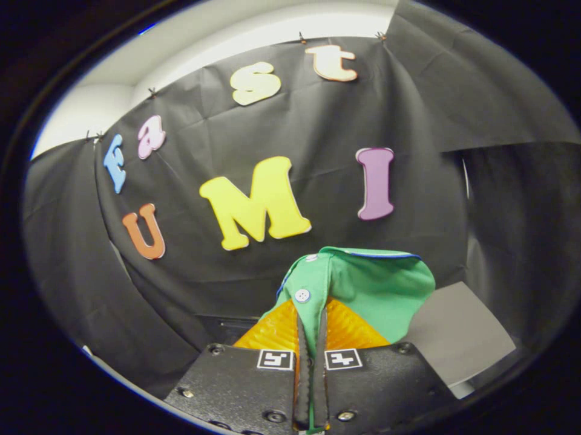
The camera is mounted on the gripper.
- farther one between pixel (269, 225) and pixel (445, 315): Pixel (269, 225).
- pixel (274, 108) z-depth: 57.7 cm.
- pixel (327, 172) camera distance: 61.3 cm.
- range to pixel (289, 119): 58.1 cm.
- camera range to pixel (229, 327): 46.4 cm.
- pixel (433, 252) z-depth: 57.2 cm.
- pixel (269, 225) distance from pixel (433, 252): 62.5 cm.
